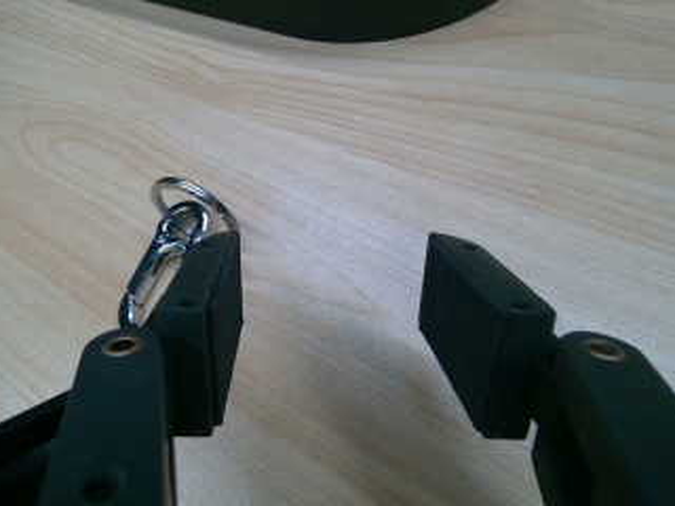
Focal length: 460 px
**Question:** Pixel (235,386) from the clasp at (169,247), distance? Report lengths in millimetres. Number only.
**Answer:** 47

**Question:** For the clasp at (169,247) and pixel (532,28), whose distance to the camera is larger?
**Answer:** pixel (532,28)

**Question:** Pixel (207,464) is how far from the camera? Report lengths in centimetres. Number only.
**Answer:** 11.3

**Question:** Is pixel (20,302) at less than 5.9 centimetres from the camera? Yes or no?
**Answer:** No.

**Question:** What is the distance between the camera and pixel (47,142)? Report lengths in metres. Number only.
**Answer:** 0.179

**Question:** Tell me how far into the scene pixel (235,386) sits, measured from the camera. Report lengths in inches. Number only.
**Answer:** 4.8

